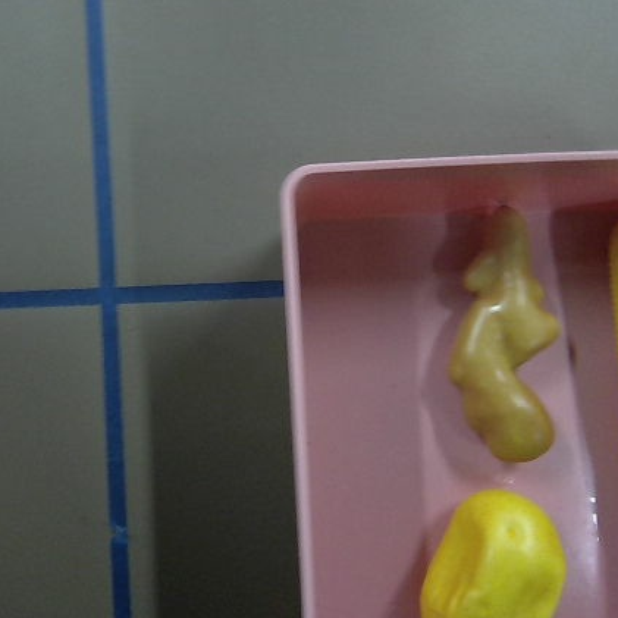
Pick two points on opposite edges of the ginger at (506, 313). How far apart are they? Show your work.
Physical size ≈ 13.4 cm
Edge pixels: (498, 456), (512, 209)
Size in the image = √((512 − 498)² + (456 − 209)²) = 247 px
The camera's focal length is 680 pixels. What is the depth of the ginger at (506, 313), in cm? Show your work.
Distance from the camera = focal length × physical size ÷ size in the image = 680 × 13.4 ÷ 247 = 36.9 cm
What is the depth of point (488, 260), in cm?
37.4
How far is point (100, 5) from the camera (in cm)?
40.2
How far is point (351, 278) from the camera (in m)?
0.394
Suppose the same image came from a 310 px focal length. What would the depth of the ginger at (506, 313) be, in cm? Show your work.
Distance from the camera = focal length × physical size ÷ size in the image = 310 × 13.4 ÷ 247 = 16.8 cm
